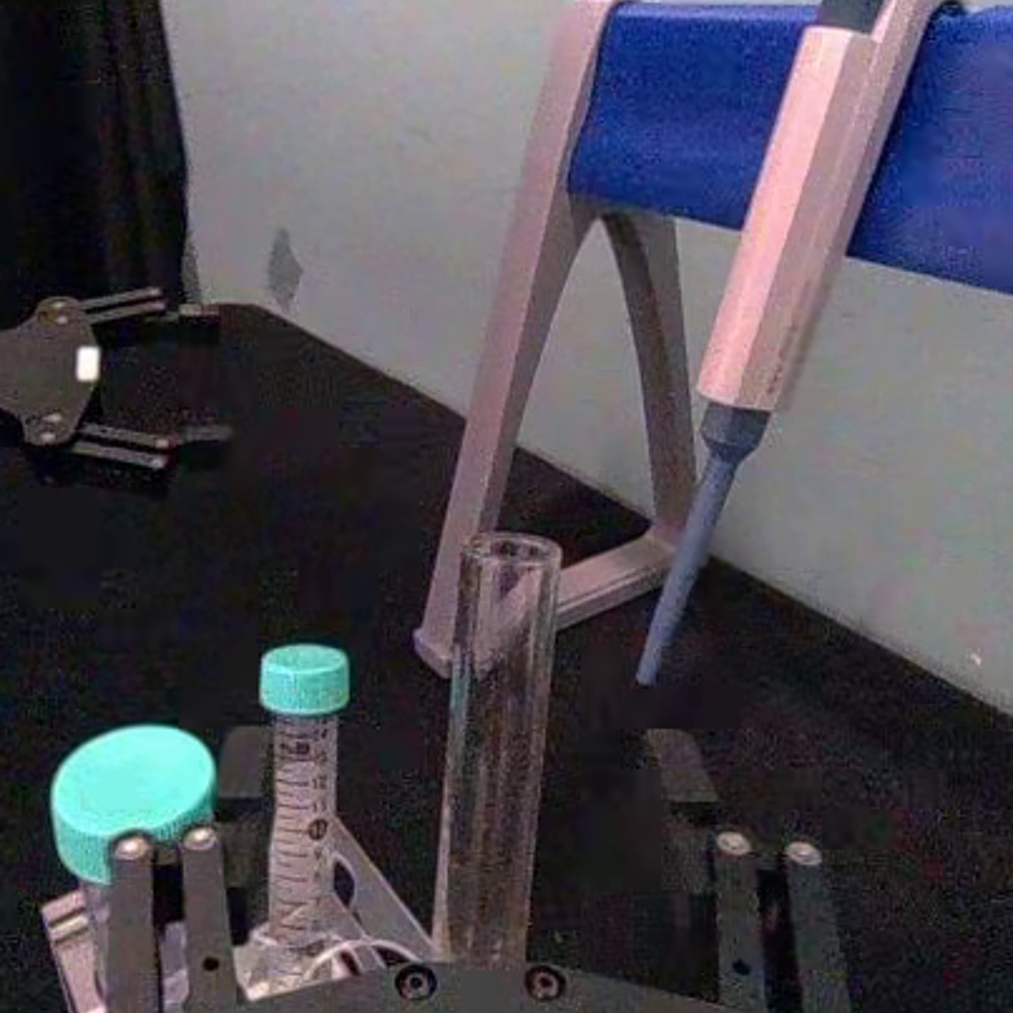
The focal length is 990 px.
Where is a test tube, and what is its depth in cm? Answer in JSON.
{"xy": [493, 730], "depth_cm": 17.5}
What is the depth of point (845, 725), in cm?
39.9
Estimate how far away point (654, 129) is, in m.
0.34
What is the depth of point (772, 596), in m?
0.48
